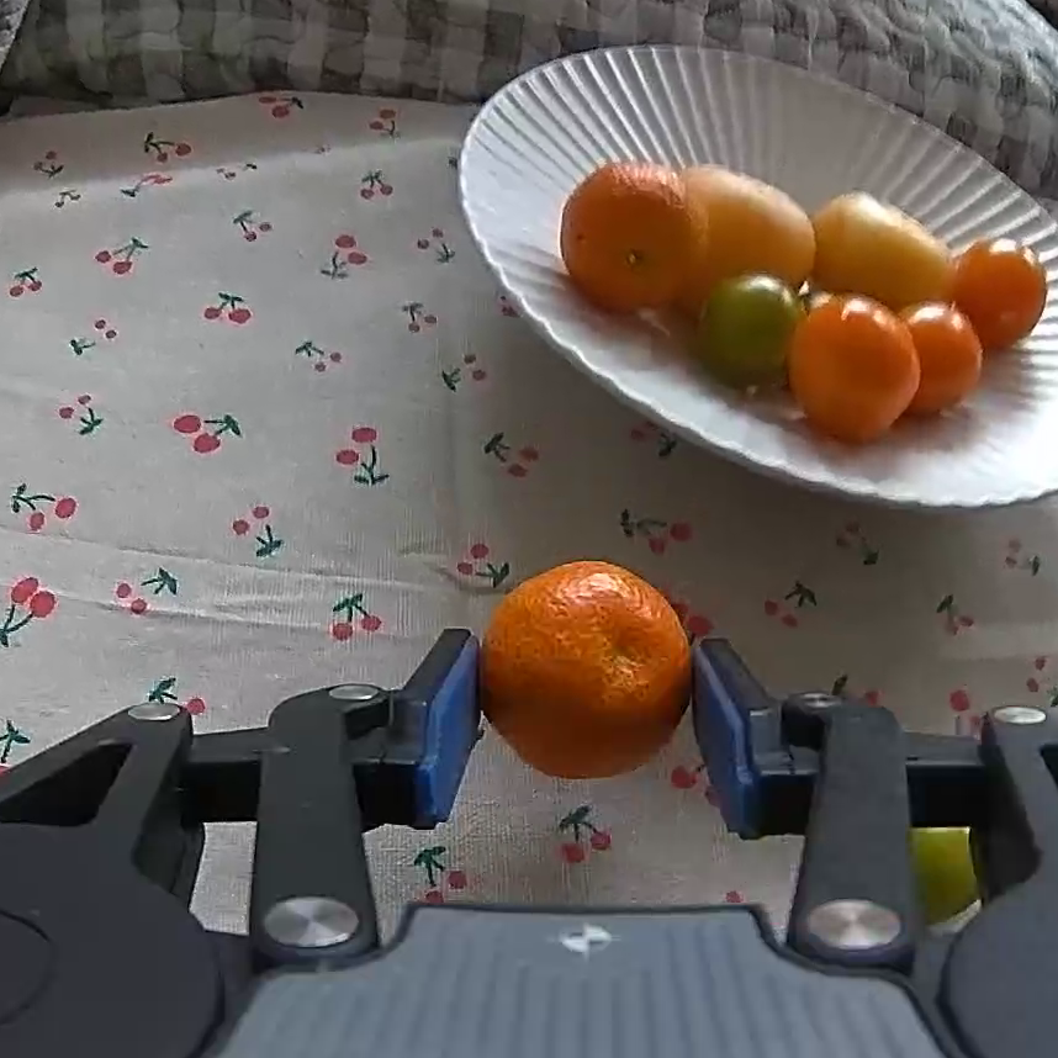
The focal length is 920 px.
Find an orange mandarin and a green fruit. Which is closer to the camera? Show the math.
Orange mandarin: at (586, 667), depth ≈ 13.9 cm
Green fruit: at (945, 872), depth ≈ 15.9 cm
Depths: 13.9 < 15.9
Answer: orange mandarin
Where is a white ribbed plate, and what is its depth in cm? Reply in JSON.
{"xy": [1042, 451], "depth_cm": 22.3}
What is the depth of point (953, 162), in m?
0.317
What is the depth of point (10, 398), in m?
0.211
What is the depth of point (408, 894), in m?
0.158
